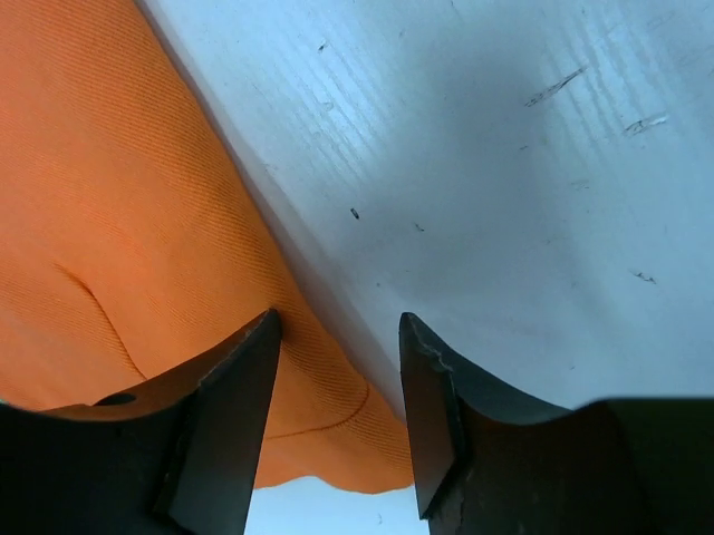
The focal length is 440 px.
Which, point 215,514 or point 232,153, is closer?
point 215,514

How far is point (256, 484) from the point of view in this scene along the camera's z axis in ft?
0.769

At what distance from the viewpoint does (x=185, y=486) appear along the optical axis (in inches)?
2.73

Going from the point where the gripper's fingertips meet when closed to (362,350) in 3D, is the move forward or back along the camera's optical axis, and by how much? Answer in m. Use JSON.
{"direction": "forward", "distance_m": 0.028}

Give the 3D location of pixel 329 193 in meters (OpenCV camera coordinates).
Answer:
(-0.009, -0.027, 0.147)

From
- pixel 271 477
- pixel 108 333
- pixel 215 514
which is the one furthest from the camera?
pixel 271 477

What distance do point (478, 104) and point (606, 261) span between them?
6.1cm

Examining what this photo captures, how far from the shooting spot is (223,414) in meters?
0.087

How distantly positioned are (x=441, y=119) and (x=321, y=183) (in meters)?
0.044

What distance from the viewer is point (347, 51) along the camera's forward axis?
124 millimetres

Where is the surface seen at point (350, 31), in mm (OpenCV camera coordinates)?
(-2, -68, 121)

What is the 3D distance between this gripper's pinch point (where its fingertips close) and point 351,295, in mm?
18

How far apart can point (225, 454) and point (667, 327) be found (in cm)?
13.5

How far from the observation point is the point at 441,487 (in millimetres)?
83

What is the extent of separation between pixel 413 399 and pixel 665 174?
9.1 centimetres

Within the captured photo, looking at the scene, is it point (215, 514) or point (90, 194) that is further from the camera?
point (90, 194)

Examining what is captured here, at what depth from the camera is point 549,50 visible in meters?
0.110

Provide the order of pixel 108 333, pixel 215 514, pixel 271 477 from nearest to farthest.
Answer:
pixel 215 514, pixel 108 333, pixel 271 477

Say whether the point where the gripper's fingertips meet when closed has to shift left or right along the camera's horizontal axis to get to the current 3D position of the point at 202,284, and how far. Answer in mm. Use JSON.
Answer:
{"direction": "left", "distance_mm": 49}

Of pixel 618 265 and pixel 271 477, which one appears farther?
pixel 271 477

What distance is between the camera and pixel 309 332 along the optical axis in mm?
160

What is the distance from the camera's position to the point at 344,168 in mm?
142

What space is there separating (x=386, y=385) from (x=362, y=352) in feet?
0.060

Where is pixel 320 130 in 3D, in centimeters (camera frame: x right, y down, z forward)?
(-1.2, -4.5, 13.8)

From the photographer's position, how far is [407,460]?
0.585 ft

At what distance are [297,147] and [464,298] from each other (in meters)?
0.076

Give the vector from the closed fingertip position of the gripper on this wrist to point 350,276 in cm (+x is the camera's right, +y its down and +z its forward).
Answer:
(0.4, -1.6, 1.2)
